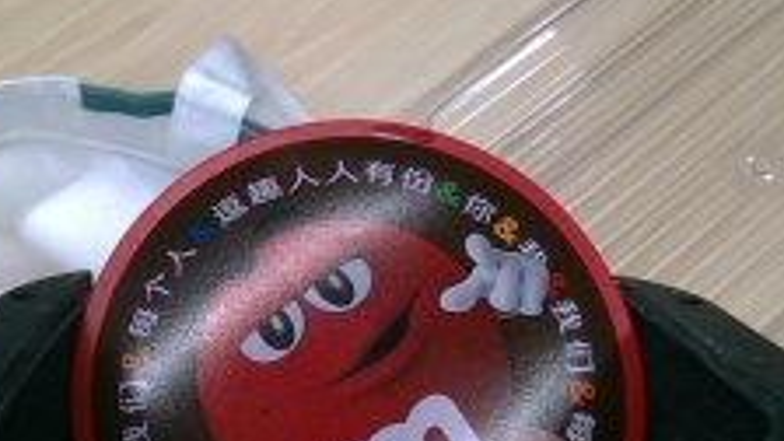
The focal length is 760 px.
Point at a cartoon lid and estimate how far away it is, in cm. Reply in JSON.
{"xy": [355, 400], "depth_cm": 8.7}
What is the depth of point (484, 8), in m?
0.34
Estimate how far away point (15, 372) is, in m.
0.08
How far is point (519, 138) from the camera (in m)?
0.32
